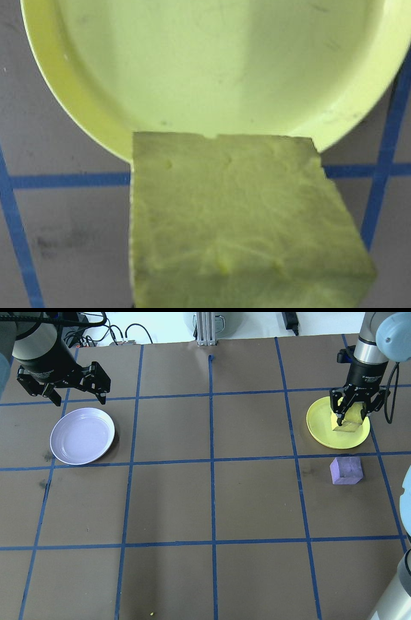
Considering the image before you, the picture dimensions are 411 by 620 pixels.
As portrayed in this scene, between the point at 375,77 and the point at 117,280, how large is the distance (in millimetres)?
209

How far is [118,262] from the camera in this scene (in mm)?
287

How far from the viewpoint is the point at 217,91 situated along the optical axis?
22.7 centimetres

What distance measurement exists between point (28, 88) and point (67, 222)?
9.1cm

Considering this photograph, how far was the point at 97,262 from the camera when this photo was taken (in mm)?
286

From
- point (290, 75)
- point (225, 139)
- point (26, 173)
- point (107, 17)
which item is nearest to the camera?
point (225, 139)

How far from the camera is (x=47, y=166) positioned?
24.7cm

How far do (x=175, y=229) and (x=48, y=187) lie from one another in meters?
0.167

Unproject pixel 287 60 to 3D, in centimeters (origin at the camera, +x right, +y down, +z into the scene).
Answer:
(4.2, -4.8, 22.1)

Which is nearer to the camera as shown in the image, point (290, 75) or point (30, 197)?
point (290, 75)

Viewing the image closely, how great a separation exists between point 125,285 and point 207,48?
0.177 m

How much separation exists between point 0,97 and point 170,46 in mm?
95

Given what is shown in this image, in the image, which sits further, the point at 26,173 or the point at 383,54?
the point at 26,173

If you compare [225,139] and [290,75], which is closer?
[225,139]

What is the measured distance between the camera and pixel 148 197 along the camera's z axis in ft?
0.394

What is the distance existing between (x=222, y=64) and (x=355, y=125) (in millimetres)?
77

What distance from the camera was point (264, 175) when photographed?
133 millimetres

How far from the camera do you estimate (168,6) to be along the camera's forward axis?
0.204m

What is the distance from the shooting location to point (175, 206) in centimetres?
11.8

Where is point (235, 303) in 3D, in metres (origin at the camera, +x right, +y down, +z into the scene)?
(0.008, 0.039, 0.112)

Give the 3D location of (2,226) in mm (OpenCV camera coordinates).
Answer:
(-128, 46, 267)

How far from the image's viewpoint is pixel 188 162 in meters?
0.134

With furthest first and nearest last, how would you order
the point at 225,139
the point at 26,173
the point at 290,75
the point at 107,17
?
the point at 26,173 → the point at 290,75 → the point at 107,17 → the point at 225,139
